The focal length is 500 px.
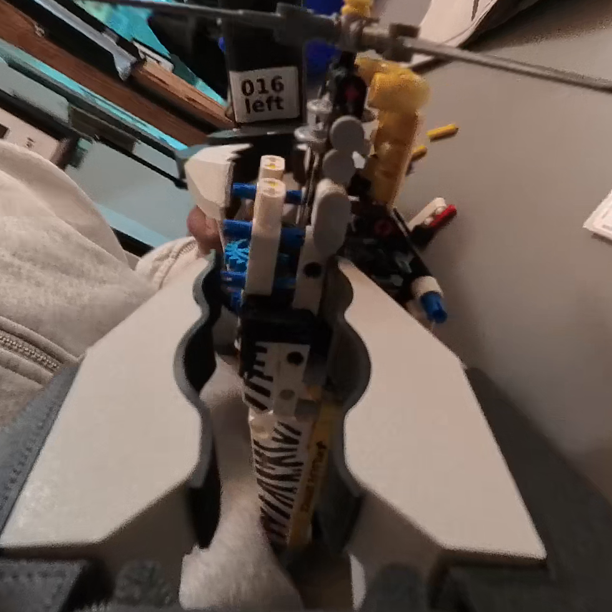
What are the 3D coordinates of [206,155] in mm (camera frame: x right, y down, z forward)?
(-46, -67, 220)

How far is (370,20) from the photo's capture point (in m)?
0.122

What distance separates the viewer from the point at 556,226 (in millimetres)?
202

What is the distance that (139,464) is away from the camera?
0.236 feet

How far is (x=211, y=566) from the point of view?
19.5 centimetres

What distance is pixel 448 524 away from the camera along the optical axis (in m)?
0.067

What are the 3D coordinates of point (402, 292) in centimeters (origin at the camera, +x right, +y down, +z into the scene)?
(2.8, -0.4, 15.5)

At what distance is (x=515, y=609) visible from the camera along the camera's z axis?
0.194 ft

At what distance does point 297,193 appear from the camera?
0.141 meters

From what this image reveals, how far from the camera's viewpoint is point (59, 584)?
5.7cm

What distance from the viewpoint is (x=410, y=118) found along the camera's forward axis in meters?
0.126
